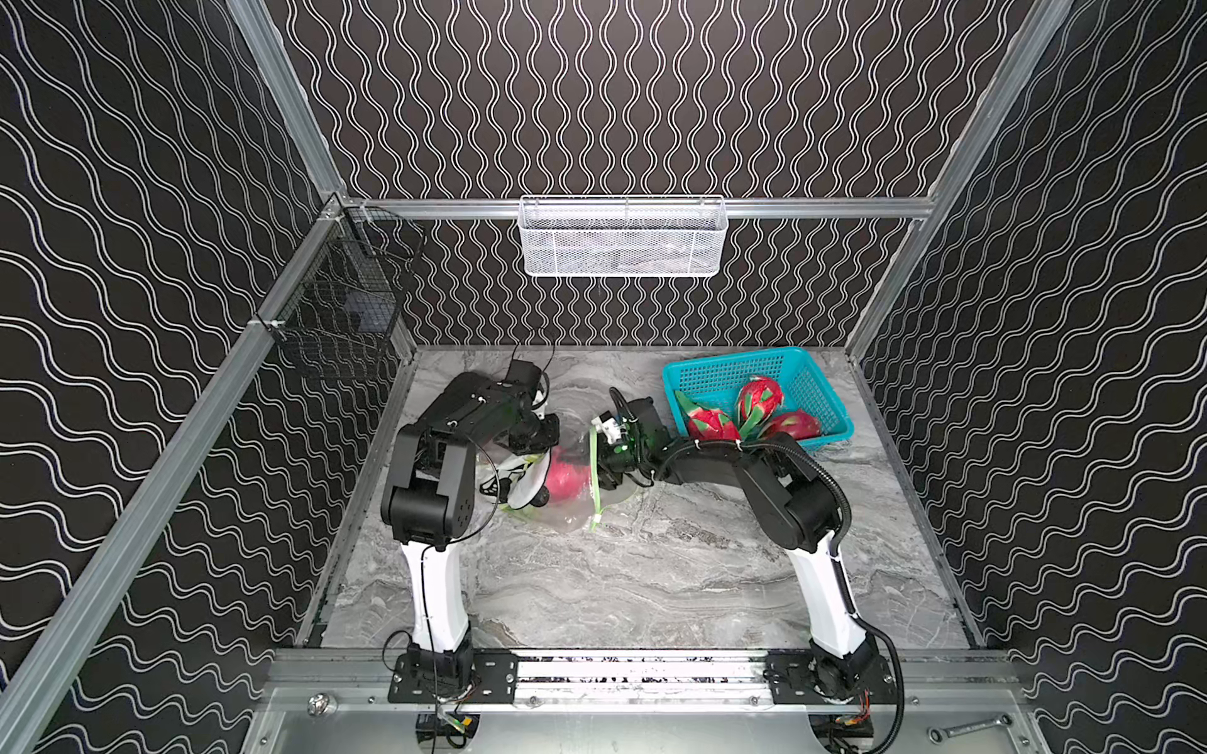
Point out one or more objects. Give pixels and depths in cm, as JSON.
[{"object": "black wire basket", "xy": [348, 300], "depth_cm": 92.7}]
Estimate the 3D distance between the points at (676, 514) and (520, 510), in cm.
30.9
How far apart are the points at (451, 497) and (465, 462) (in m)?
0.04
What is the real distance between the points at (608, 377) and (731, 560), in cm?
51.6
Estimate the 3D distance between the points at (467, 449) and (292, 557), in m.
0.53
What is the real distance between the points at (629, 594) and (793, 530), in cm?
39.1
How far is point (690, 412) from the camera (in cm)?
100.4
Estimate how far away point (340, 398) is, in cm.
97.1
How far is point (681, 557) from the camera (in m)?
0.89
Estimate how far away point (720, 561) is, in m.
0.89
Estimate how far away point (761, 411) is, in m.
1.02
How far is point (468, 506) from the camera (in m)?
0.58
